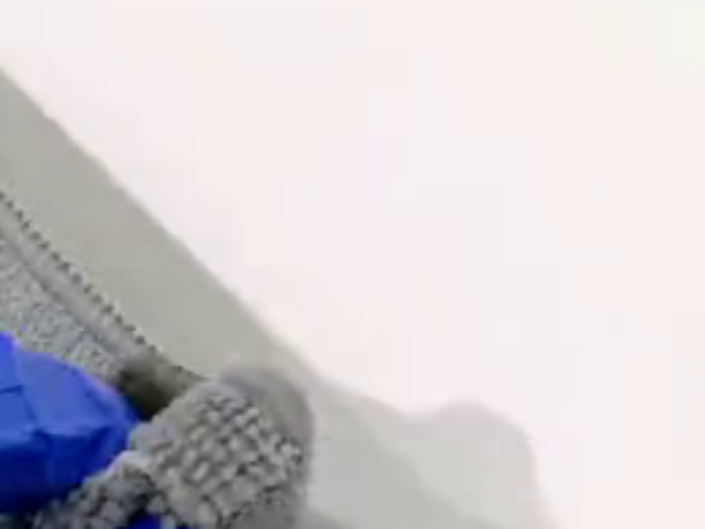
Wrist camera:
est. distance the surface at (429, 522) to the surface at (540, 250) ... 45 mm
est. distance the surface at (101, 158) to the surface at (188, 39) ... 23 mm
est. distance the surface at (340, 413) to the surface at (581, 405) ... 35 mm
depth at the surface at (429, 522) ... 180 mm
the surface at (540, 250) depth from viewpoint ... 165 mm
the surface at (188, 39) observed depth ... 172 mm
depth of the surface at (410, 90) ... 166 mm
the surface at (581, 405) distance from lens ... 167 mm
